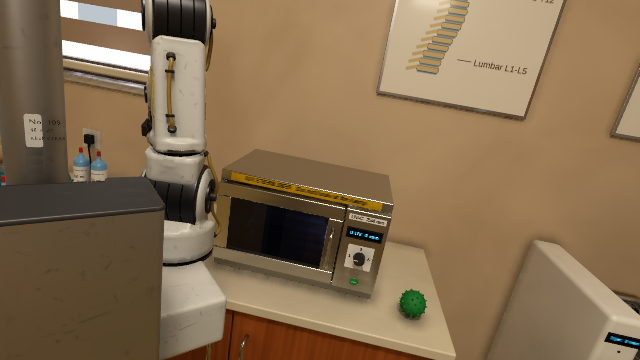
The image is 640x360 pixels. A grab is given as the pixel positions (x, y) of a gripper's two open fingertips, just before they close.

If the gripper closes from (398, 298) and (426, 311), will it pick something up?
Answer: Yes

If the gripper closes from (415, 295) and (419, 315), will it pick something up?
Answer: Yes

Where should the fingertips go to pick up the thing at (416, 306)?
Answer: [[397, 298], [428, 310]]

